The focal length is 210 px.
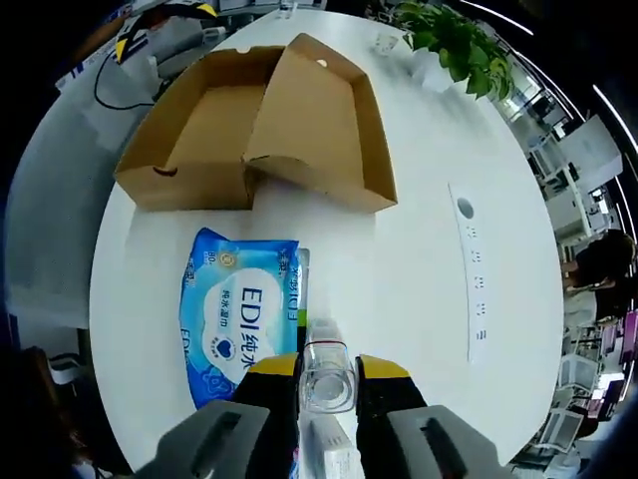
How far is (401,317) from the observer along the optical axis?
233 mm

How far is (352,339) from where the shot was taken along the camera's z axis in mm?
217

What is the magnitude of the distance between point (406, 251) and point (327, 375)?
0.205m

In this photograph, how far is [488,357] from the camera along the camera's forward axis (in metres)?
0.247

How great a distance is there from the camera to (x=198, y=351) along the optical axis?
0.153m

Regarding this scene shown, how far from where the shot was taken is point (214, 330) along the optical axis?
0.530ft

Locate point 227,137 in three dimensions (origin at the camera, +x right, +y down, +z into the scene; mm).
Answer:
(-144, -172, 243)

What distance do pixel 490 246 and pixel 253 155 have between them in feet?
1.284

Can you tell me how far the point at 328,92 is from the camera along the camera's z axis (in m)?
0.250

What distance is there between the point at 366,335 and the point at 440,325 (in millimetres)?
108

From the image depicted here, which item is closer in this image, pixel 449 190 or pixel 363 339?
pixel 363 339

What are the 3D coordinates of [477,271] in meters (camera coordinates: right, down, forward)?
(0.238, 0.024, 0.277)

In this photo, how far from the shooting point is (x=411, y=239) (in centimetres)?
26.2

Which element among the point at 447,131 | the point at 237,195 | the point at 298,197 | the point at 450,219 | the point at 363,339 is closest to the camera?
the point at 237,195

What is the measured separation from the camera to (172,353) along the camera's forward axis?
0.558 ft

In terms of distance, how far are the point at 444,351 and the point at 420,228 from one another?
6.87 inches

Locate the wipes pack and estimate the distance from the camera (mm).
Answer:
(234,319), 167 mm

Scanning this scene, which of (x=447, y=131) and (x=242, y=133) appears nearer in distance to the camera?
(x=242, y=133)

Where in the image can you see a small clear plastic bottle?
(327, 374)
